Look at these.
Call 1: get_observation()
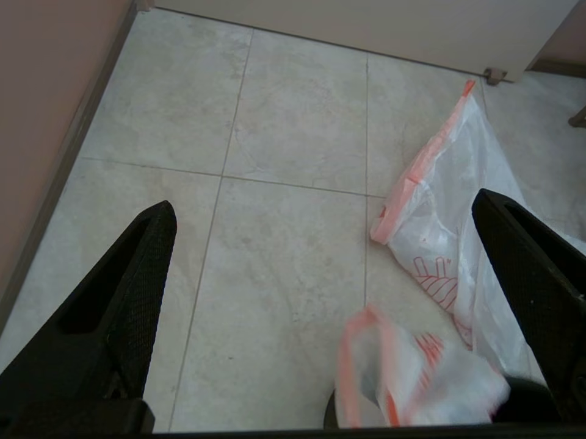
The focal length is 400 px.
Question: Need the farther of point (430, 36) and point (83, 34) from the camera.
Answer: point (430, 36)

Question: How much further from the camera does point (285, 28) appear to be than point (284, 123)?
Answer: 147 mm

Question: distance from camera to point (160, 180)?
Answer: 826 mm

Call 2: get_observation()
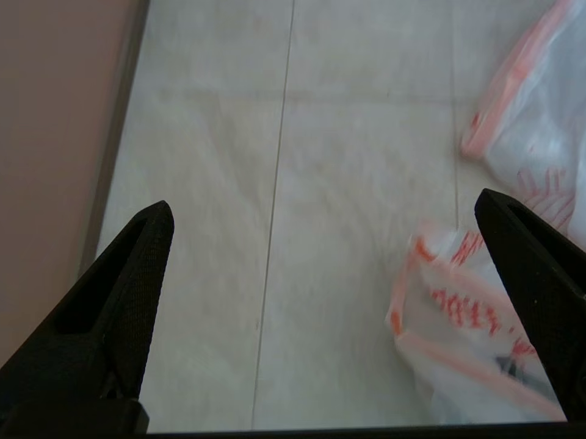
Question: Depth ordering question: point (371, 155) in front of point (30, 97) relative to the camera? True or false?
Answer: false

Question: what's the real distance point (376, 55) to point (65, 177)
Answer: 605 mm

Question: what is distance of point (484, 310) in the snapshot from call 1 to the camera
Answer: 670 mm

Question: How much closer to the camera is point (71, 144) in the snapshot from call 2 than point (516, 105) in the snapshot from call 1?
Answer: 420 mm

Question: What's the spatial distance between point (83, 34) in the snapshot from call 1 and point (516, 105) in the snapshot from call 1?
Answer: 1076 mm

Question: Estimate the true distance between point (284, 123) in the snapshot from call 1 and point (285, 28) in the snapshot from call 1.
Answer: 330 mm

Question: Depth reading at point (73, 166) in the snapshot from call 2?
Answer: 660 mm

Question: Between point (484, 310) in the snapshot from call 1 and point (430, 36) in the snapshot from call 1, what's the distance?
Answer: 739 mm

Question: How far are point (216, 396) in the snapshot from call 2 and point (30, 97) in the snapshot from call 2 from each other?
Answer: 520 mm

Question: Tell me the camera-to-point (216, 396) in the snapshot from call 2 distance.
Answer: 606 mm

